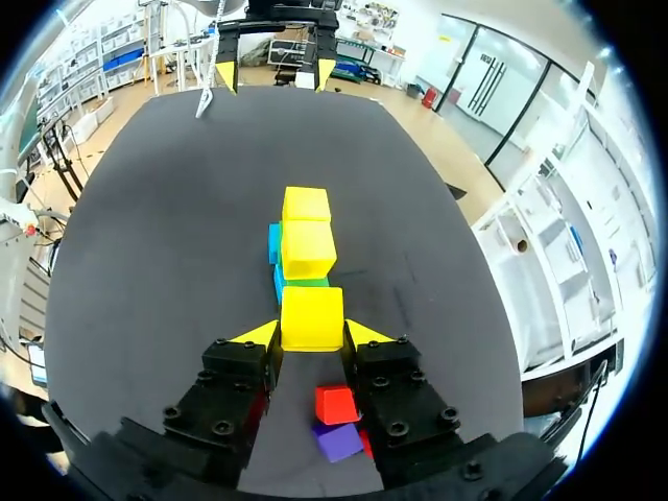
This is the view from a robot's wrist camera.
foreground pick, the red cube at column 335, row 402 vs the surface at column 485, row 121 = red cube at column 335, row 402
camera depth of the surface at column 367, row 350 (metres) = 0.08
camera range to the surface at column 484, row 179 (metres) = 2.40
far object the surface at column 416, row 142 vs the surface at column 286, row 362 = surface at column 416, row 142
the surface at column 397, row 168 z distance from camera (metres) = 0.37
